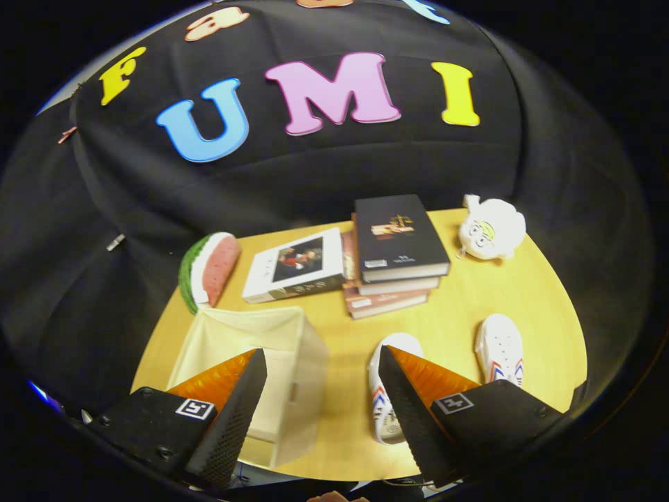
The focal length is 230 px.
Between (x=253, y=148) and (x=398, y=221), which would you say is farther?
(x=253, y=148)

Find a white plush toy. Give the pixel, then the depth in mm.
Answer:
(493,229), 440 mm

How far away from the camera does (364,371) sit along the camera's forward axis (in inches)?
13.76

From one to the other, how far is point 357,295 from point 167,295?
91.9 cm

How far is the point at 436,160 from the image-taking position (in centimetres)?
67.2

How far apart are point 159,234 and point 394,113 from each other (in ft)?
3.441

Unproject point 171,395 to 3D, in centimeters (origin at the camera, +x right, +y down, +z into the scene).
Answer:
(-6.7, 6.9, 5.7)

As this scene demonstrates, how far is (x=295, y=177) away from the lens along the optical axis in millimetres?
712

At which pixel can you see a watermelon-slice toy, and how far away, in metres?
[212, 272], 0.547 metres

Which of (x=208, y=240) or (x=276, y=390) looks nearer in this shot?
(x=276, y=390)

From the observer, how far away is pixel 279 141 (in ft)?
2.038

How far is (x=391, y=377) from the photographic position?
4.36 inches

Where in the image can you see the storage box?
[285,390]

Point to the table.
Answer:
[497,293]

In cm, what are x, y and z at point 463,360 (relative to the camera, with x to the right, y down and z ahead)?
(23.1, 21.5, 31.0)

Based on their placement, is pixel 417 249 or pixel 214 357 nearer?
pixel 214 357

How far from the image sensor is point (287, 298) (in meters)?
0.530

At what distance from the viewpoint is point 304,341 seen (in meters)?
0.276

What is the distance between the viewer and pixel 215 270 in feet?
1.845

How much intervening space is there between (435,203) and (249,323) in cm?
76.9

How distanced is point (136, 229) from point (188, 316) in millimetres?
564
